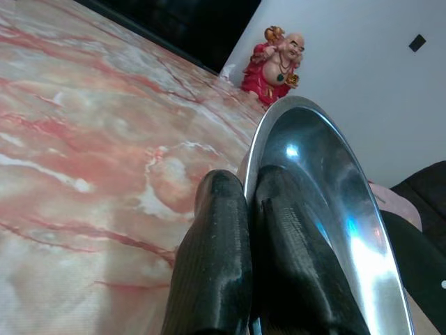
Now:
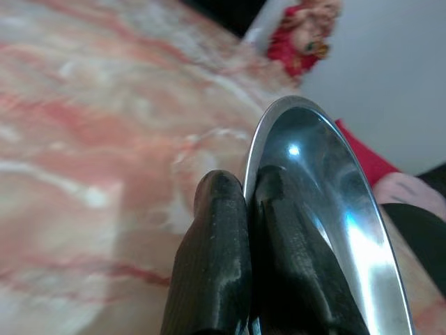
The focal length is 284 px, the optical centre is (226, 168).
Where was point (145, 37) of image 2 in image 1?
[125, 73]
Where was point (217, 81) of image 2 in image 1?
[188, 106]
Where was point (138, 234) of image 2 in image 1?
[116, 211]
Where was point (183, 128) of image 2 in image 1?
[156, 141]
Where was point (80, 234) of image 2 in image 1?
[71, 209]
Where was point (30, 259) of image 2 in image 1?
[35, 221]
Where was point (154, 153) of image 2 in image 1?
[130, 158]
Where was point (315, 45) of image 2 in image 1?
[286, 76]
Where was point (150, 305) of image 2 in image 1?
[125, 258]
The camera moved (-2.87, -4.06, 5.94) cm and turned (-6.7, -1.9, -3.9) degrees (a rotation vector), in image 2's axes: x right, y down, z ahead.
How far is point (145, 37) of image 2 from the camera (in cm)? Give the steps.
Match in image 1: (125, 73)
Lens distortion: small
With the camera's turn undone = (125, 73) rotated by (6.7, 1.9, 3.9) degrees = (139, 29)
Disparity in y = 29 − 37 = -8 px, too small to triangulate
Depth ≈ 41.9 cm
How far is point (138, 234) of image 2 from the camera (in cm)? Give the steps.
Match in image 1: (116, 211)
Lens distortion: small
With the camera's turn undone = (116, 211) rotated by (6.7, 1.9, 3.9) degrees = (126, 170)
Disparity in y = 170 − 234 = -64 px
Pixels from centre = 170 − 168 = 2 px
Depth = (focal length × move down − pixels from centre × move ahead) / disparity = (284 × (-4.06) − 2 × 5.94) / (-64) = (-1153.04 − 11.88) / (-64) = -1164.92 / (-64) = 18.2 cm
